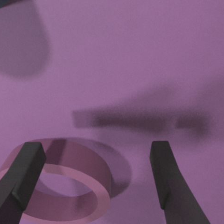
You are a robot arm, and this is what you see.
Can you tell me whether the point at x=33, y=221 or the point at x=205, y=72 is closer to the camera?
point at x=205, y=72
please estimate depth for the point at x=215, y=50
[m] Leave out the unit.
0.094
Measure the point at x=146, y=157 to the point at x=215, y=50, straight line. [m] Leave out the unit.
0.094
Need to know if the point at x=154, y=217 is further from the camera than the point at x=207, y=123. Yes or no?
Yes
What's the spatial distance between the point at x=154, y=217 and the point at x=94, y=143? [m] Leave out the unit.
0.143
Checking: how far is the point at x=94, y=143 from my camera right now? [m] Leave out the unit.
0.137
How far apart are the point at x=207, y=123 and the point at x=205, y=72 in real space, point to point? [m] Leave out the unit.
0.042
